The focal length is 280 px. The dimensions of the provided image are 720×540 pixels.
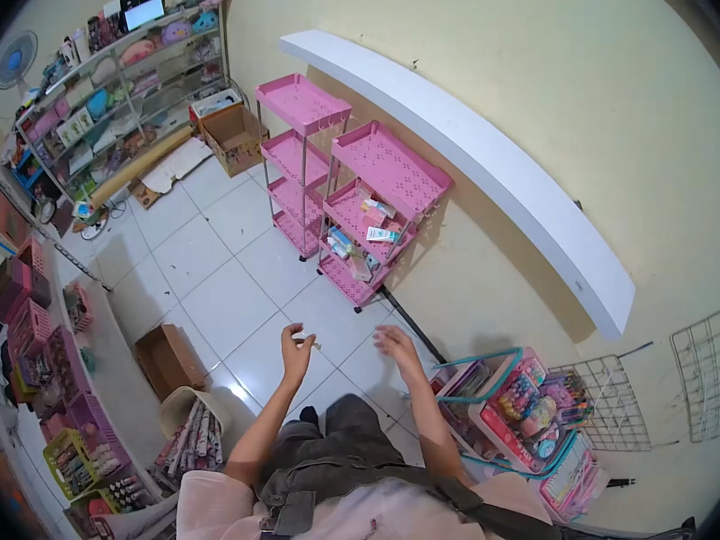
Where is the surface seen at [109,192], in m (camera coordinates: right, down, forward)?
(-1.712, -0.514, 1.252)

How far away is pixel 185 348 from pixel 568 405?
1.526 meters

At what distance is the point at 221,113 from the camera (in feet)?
4.743

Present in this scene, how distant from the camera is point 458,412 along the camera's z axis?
892 mm

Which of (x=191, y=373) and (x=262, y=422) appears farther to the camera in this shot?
(x=191, y=373)

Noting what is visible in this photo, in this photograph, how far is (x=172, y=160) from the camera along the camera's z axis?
59.13 inches

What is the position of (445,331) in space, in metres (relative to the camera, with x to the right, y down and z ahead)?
(0.370, 0.266, 1.139)

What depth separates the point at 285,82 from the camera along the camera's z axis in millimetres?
791

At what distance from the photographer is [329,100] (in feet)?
2.480

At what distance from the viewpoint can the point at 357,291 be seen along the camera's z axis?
1.365 metres

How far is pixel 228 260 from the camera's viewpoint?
1364mm

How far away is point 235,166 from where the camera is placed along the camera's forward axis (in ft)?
4.990

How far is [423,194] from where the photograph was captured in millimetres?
703

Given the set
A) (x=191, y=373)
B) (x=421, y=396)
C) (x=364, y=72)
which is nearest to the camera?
(x=421, y=396)

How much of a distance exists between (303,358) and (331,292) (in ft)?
3.055

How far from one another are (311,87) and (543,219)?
83.0 cm

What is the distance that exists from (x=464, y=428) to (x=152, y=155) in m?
2.412

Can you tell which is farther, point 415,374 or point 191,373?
point 191,373

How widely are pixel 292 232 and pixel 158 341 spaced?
0.964 meters

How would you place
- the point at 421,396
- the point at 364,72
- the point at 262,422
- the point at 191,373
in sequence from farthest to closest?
1. the point at 191,373
2. the point at 364,72
3. the point at 421,396
4. the point at 262,422

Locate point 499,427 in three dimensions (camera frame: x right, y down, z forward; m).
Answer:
(0.396, 0.452, 0.626)

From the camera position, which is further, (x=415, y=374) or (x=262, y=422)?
(x=415, y=374)

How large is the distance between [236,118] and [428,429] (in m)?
2.026
